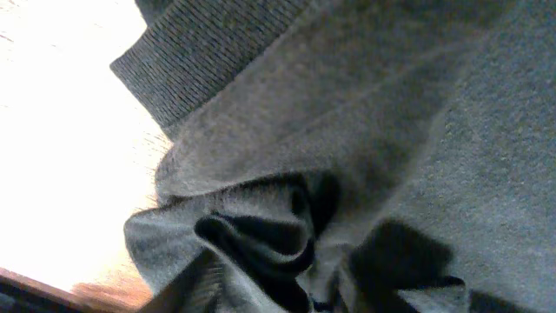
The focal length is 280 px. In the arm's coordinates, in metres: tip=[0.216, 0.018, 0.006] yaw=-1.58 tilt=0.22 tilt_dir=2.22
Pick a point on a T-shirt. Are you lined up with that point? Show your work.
T-shirt: at (391, 104)
Spot straight below the gripper: (278, 251)
Gap right in the picture ≈ 0.028 m
Gap up in the picture ≈ 0.051 m
Picture right, in the arm's axes = (cos(yaw), sin(yaw)) = (cos(-1.58), sin(-1.58)) = (-0.009, -1.000)
Picture up, in the arm's axes = (-sin(yaw), cos(yaw)) = (1.000, -0.009)
Move = gap right * picture right + gap up * picture up = 0.028 * (-0.009, -1.000) + 0.051 * (1.000, -0.009) = (0.051, -0.028) m
Goal = tip + move = (0.216, 0.018) + (0.051, -0.028) = (0.267, -0.010) m
Length of the move = sqrt(0.051^2 + (-0.028)^2) = 0.058 m
Lined up (within 0.02 m)? 0.058 >= 0.02, so no
